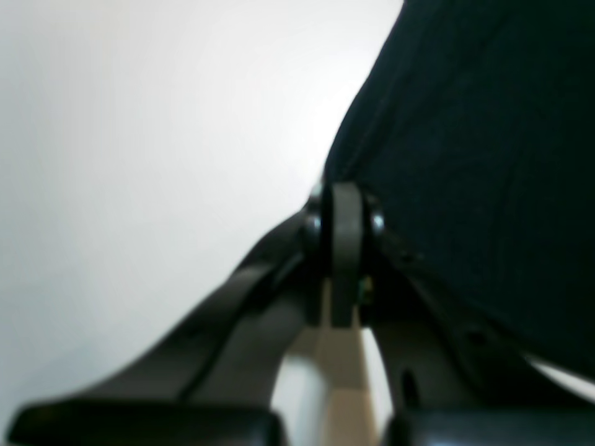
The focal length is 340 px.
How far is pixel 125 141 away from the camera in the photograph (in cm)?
13.7

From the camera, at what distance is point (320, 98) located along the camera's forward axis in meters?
0.14

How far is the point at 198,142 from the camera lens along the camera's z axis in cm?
13.5

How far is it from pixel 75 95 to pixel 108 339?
0.10 meters

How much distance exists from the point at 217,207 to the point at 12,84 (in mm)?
99

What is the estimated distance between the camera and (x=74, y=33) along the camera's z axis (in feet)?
0.50

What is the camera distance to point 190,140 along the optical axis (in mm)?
136

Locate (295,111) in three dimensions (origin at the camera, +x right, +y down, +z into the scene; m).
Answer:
(0.000, -0.046, 0.139)

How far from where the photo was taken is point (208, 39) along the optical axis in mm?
149

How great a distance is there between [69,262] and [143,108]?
2.51 inches

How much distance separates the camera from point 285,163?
5.19 inches

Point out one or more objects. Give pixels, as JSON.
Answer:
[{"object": "black fabric", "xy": [539, 155]}]

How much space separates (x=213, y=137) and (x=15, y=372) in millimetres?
103

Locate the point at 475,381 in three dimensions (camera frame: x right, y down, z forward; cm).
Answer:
(2.8, 2.5, 5.0)

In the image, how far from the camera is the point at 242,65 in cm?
14.5
